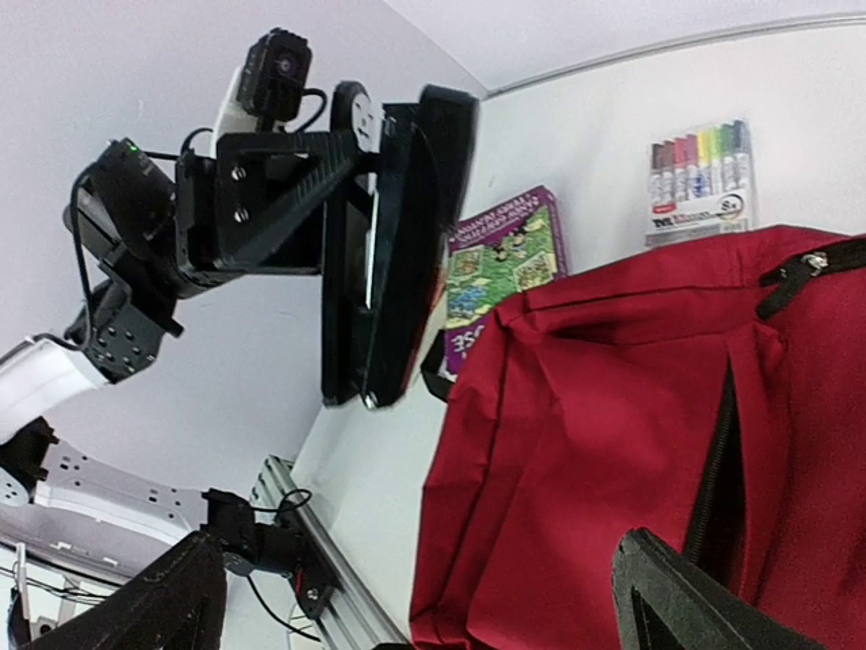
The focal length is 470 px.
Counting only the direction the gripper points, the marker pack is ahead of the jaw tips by 29.6 cm.
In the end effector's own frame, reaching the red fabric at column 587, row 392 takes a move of 10.3 cm right, 7.7 cm down and 17.4 cm forward.
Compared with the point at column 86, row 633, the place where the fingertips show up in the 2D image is higher.
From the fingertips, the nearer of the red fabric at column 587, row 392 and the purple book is the red fabric.
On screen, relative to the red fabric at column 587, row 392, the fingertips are lower.
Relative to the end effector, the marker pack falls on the right.
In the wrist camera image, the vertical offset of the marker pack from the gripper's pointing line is 5.3 cm up.
